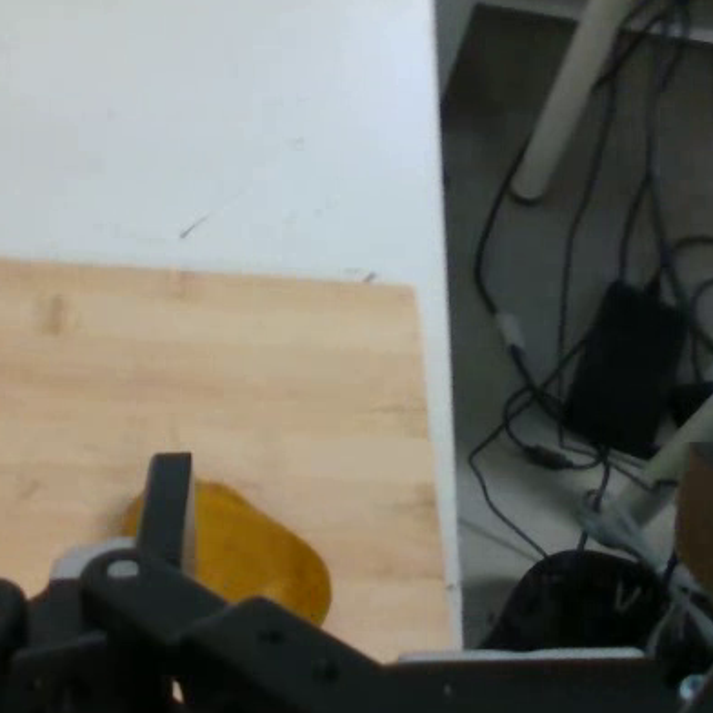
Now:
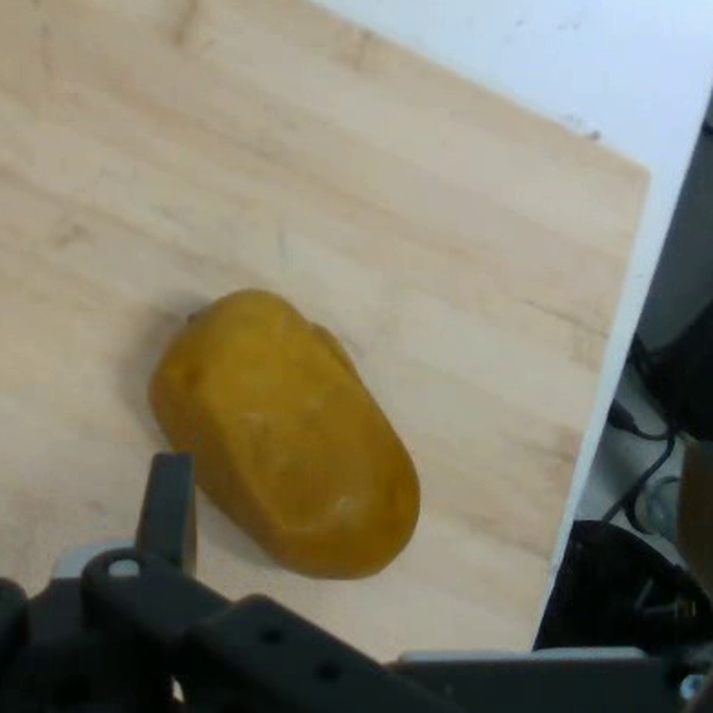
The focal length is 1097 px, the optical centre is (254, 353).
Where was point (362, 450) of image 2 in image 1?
[269, 550]
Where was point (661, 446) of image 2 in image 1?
[599, 471]
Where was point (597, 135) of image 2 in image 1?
[372, 275]
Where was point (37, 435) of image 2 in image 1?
hidden
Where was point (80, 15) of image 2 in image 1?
out of view
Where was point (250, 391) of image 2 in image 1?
hidden
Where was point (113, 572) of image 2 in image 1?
on the gripper
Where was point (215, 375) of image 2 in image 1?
hidden
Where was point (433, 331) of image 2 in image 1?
[303, 454]
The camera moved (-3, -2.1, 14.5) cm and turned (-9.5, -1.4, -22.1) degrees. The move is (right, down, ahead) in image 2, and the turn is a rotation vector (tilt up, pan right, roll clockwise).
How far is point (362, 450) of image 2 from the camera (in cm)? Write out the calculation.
Same point in image 1: (269, 550)
Lens distortion: small
Without the rotation = (269, 550) rotated by (9.5, 1.4, 22.1) degrees = (255, 367)
Parallax in x = 255 − 362 = -107 px
Pixels from centre = 255 − 254 = 1 px
Depth = (focal length × move right − pixels from centre × move ahead) ÷ parallax = (1097 × (-3) − 1 × 14.5) ÷ (-107) = (-3291 − 14.5) ÷ (-107) = -3305.5 ÷ (-107) = 30.9 cm
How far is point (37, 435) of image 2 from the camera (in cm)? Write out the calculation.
Same point in image 1: hidden, so can't triangulate
Estimated depth ≈ 33.6 cm
